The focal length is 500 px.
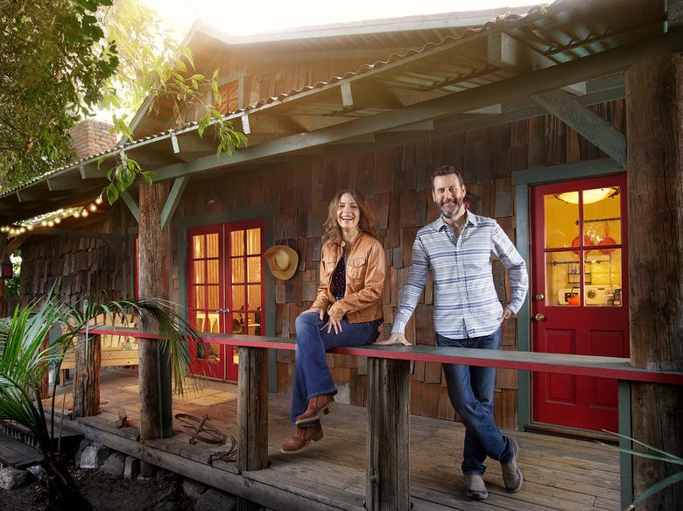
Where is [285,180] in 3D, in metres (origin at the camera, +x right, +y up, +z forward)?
(-0.61, 0.81, 5.43)

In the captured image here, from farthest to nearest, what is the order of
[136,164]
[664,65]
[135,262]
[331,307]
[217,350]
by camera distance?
1. [135,262]
2. [217,350]
3. [136,164]
4. [331,307]
5. [664,65]

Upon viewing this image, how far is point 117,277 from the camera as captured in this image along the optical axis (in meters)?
7.68

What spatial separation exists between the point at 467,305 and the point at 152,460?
2.69 meters

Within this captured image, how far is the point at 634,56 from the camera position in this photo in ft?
6.75

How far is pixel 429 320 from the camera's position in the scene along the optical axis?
4.30m

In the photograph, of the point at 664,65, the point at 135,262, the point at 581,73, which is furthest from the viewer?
the point at 135,262

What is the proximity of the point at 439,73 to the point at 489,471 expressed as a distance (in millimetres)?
2329

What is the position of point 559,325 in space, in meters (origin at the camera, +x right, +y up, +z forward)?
(1.65, -0.53, 3.78)

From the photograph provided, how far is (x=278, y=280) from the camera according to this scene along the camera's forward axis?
543 cm

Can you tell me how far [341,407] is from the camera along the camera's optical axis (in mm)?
4777

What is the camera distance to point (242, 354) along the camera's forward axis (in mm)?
3186

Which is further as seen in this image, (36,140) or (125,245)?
(125,245)

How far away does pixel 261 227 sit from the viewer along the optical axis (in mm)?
5660

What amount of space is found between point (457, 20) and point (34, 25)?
3087mm

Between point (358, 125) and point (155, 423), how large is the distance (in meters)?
2.71

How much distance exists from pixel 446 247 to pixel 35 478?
4015 mm

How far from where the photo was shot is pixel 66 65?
3.68 metres

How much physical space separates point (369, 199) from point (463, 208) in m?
2.15

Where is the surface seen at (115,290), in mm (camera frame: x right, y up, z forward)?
(-3484, -532, 7715)

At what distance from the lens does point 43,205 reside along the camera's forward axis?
6258 millimetres

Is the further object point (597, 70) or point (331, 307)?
point (331, 307)

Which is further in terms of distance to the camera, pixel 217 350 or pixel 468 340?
pixel 217 350
